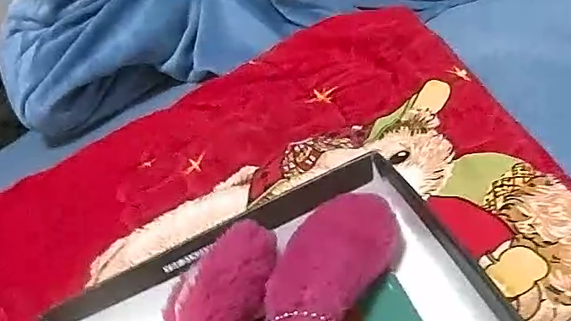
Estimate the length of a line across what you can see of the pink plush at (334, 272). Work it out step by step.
Physical size ≈ 4.2 cm
Endpoints: (291, 236), (364, 297)
Apparent size = √((364 - 291)² + (297 - 236)²) = 95 px
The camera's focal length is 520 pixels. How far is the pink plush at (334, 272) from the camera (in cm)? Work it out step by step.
Distance = focal length · physical size / apparent size = 520 · 4.2 / 95 = 23.0 cm
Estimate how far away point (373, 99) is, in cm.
39.3
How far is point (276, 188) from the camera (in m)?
0.345
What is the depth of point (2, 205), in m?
0.522
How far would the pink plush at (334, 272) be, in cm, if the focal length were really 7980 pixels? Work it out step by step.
Distance = focal length · physical size / apparent size = 7980 · 4.2 / 95 = 352.8 cm
